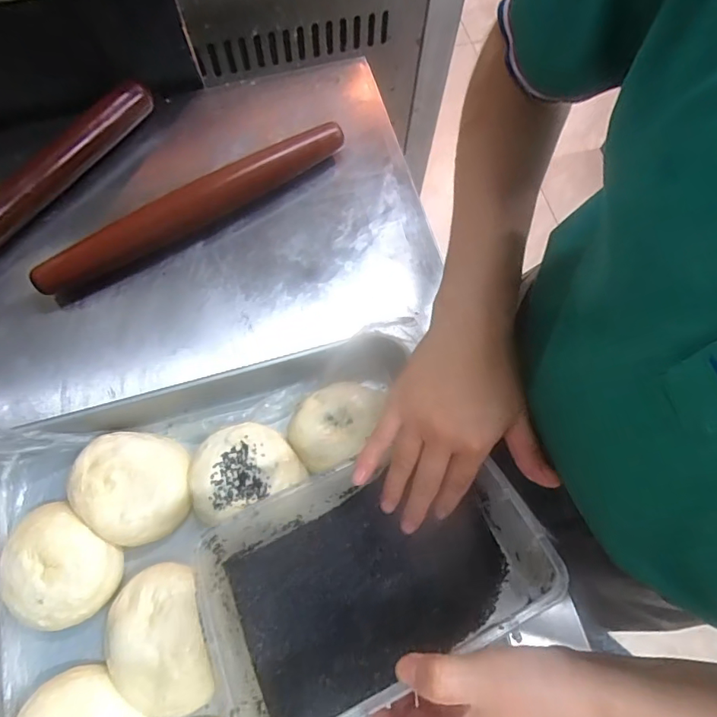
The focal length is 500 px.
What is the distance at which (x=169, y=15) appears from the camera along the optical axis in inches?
20.24

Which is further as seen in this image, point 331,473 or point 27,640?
point 27,640

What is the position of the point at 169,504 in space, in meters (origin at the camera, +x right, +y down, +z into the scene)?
(-0.157, 0.121, 0.411)

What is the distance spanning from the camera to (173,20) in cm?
52.1

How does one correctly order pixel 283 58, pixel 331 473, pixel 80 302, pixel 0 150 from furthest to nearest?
pixel 283 58 > pixel 0 150 > pixel 80 302 > pixel 331 473

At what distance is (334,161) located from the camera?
56.3 cm

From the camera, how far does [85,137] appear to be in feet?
1.813

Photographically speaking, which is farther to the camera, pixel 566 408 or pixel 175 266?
pixel 175 266

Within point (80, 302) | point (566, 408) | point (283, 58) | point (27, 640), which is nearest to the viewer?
point (566, 408)

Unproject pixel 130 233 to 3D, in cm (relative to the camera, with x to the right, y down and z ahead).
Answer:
(-23.4, -12.8, 50.7)

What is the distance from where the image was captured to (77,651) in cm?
41.0

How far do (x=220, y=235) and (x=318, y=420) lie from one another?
0.246m

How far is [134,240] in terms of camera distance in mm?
510

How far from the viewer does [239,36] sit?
0.659 metres

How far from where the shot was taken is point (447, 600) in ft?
1.138

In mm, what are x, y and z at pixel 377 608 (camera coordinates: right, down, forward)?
(13, 173, 343)

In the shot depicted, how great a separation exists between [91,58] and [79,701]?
62.7 cm

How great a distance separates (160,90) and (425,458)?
0.558m

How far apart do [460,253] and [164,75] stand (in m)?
0.468

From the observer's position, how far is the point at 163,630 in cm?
38.0

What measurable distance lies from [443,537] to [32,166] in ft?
1.951

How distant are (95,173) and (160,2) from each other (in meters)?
0.197

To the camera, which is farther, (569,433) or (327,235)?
(327,235)
